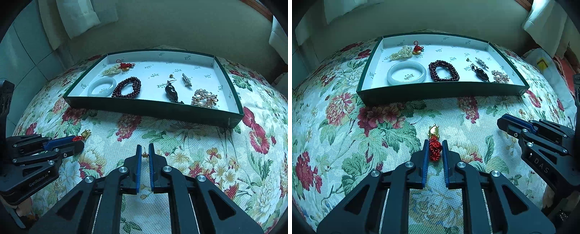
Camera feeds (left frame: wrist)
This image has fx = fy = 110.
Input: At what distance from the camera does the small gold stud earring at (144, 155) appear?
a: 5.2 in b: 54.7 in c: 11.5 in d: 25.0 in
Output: a
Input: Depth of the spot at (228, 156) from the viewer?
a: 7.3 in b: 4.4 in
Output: b
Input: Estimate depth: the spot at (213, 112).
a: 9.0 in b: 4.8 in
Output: b
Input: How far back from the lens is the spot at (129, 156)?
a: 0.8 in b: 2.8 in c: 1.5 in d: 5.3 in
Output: d
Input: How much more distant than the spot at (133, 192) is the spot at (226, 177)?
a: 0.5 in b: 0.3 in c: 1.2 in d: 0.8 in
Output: c
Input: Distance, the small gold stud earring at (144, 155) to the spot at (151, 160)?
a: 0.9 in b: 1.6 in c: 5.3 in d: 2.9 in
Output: b
